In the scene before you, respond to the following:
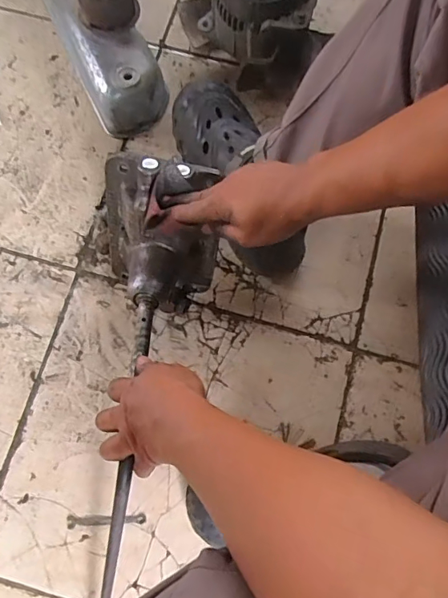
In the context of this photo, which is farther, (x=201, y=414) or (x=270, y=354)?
(x=270, y=354)

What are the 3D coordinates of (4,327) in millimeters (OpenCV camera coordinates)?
(-304, 40, 635)

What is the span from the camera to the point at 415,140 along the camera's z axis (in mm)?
313

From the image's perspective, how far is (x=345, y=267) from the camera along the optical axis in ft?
2.240

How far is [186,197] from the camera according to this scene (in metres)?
0.483

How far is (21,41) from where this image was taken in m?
0.768

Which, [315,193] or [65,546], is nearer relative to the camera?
[315,193]

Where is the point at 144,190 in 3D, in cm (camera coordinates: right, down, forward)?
(-8.3, -11.3, 49.0)

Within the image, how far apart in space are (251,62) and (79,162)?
292 mm

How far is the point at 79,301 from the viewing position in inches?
25.69

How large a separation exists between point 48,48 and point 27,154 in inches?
7.66

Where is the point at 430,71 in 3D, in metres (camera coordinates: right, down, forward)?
(0.143, -0.157, 0.338)

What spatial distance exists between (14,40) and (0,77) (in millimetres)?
76

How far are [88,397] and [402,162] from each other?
47.5 cm

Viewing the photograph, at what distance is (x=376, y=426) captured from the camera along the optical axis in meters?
0.621

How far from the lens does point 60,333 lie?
0.637m

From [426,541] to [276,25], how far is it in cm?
63.1

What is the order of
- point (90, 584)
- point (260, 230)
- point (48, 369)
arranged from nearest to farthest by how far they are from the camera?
point (260, 230) → point (90, 584) → point (48, 369)

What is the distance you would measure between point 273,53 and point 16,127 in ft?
1.313

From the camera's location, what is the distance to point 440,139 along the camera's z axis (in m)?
0.296

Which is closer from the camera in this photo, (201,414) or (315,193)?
(201,414)

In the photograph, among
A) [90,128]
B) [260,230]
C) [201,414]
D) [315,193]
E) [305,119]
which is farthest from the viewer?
[90,128]

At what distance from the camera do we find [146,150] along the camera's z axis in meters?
0.723
